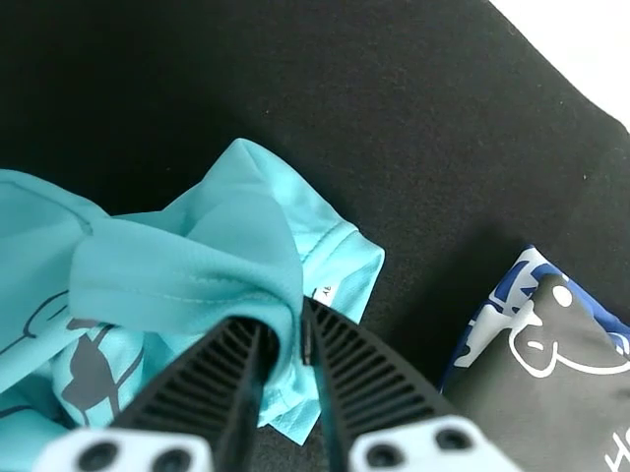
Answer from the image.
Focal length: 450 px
How far is it from point [260, 49] over to point [363, 201]?
a: 15.7 cm
b: 11.0 cm
Answer:
b
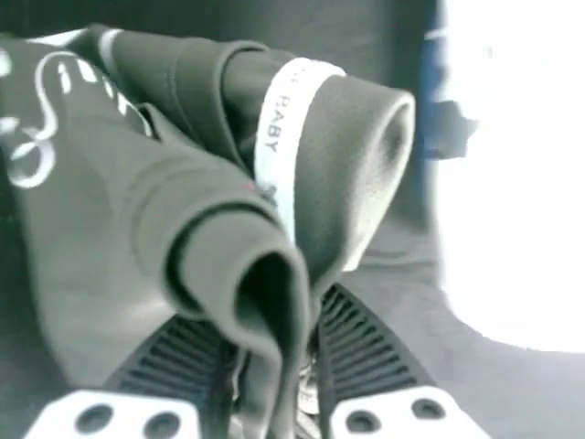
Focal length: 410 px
How far is it from point [57, 419] over to point [468, 375]?
a: 21.4 cm
b: 10.3 cm
Answer:
a
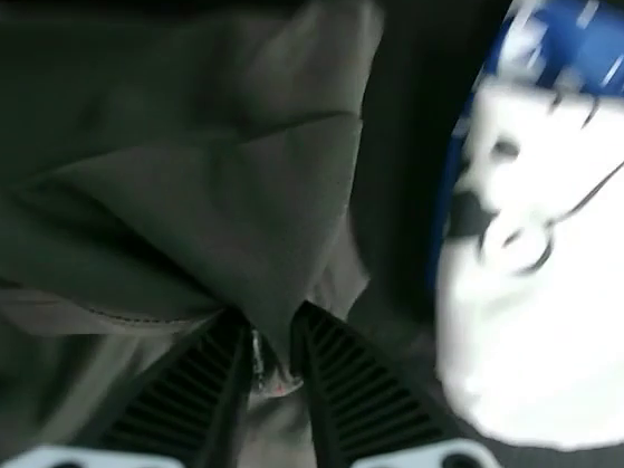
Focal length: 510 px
How far is it from point [556, 284] over to point [428, 26]?
a: 7.2 cm
b: 22.2 cm
c: 12.6 cm
Answer:
c
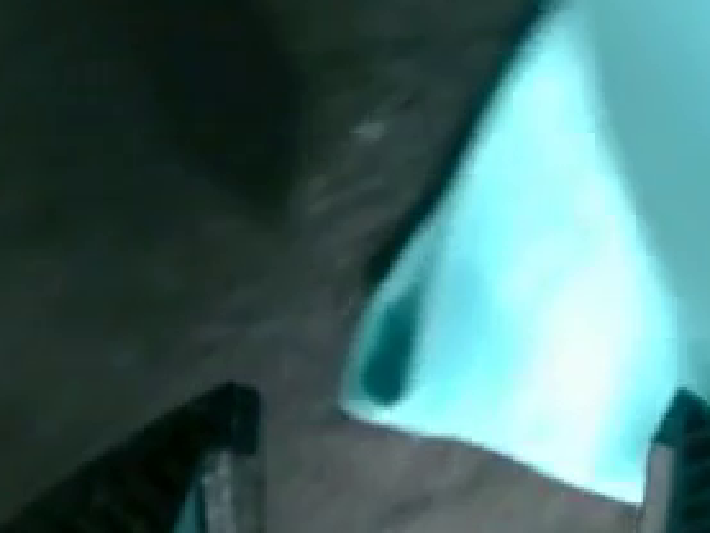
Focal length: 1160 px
How far is it from point [475, 137] over to point [593, 336]?
a: 32.1 cm
b: 3.0 cm
c: 6.7 cm
d: 14.6 cm
Answer:
b
